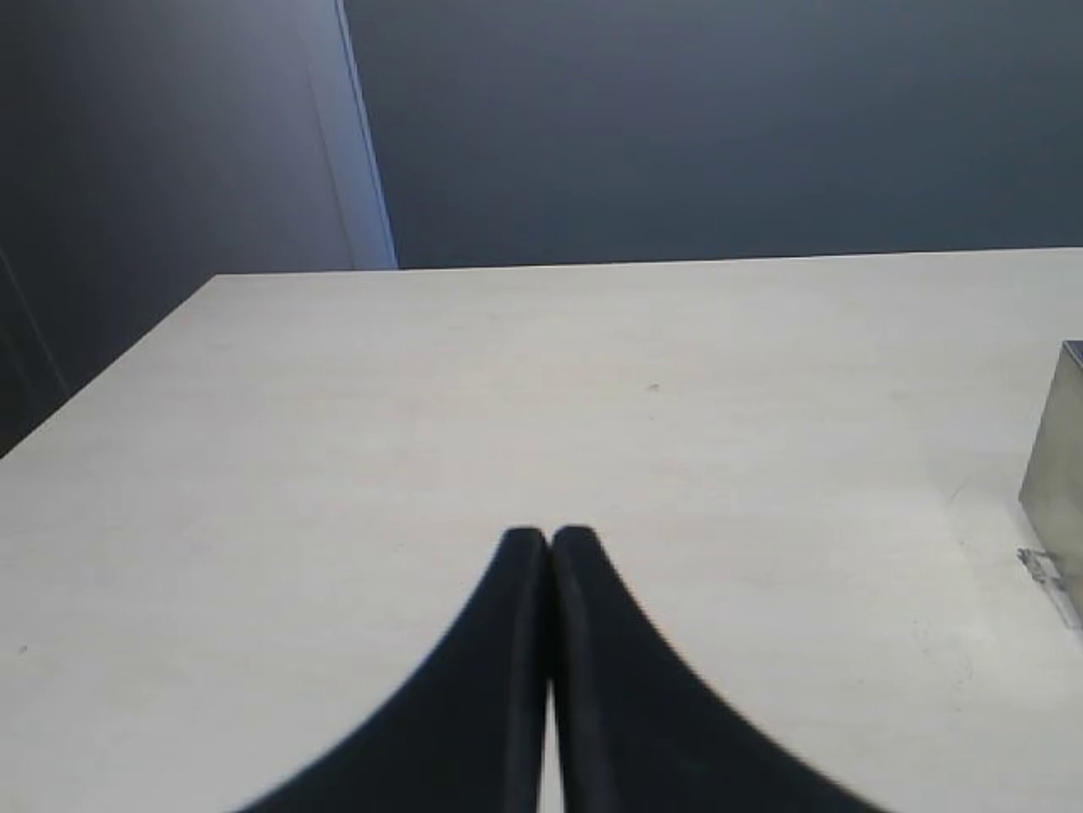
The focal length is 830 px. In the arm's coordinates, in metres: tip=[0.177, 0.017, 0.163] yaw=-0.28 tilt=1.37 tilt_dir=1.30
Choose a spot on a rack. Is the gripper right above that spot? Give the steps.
Rack: at (1061, 441)
Going straight down, the gripper lands: below the image
Error right in the image ≈ 0.222 m
Error up in the image ≈ 0.215 m
Image right, in the arm's axes = (cos(yaw), sin(yaw)) = (cos(-0.28), sin(-0.28)) = (0.961, -0.276)
Image up, in the arm's axes = (-sin(yaw), cos(yaw)) = (0.276, 0.961)
Move = error right · image right + error up · image up = 0.222 · (0.961, -0.276) + 0.215 · (0.276, 0.961) = (0.273, 0.145) m
Target = tip + move = (0.177, 0.017) + (0.273, 0.145) = (0.450, 0.162) m
Length of the move = √(0.273² + 0.145²) = 0.309 m
Lined up (within 0.02 m)? 0.309 ≥ 0.02, so no
